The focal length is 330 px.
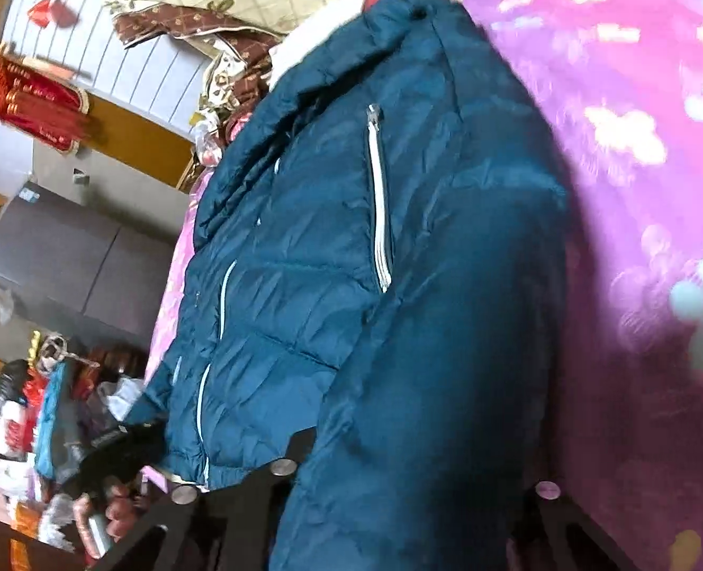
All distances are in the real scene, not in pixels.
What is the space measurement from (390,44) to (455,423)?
1.064 feet

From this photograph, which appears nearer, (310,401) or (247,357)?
(310,401)

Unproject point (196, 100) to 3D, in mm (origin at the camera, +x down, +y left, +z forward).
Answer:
(-828, 670, 1144)

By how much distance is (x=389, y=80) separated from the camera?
0.757 feet

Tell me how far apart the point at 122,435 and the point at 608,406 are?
41.3 centimetres

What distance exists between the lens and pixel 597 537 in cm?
3.8

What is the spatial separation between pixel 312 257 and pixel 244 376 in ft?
0.27

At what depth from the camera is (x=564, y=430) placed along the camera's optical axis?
81 mm

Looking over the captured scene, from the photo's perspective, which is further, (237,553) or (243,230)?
(243,230)

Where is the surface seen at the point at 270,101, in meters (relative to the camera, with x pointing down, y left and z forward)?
(-0.242, 0.104, 0.367)

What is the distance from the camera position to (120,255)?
4.398 ft

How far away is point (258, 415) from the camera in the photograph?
0.16 metres

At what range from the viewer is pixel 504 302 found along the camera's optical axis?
7.8cm

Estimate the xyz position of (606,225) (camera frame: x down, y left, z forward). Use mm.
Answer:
(-26, -96, 95)

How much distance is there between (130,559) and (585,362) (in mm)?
134

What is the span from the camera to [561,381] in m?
0.09

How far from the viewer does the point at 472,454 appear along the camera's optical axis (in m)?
0.06

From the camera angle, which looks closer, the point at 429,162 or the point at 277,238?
the point at 429,162

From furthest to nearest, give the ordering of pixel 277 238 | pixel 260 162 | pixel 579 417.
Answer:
pixel 260 162 → pixel 277 238 → pixel 579 417

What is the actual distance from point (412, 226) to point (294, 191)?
0.487 ft

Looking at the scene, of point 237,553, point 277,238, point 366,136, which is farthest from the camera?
point 277,238

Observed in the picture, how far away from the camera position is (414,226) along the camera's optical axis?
0.14 m

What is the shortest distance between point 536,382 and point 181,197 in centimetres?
190.4
